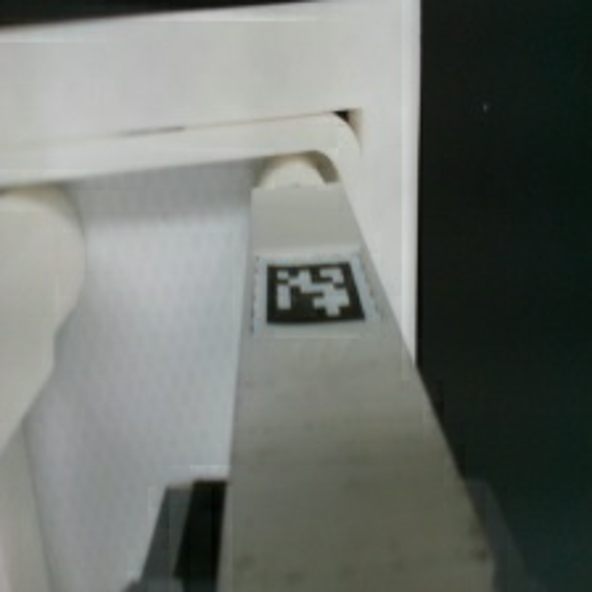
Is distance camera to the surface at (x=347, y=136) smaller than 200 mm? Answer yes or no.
Yes.
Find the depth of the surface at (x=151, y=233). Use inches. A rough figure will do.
7
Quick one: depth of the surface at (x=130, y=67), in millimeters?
140
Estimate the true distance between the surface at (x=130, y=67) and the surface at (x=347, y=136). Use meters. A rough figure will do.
0.07
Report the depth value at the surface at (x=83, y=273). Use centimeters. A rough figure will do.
17
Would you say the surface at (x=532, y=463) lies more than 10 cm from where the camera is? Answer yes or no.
Yes.
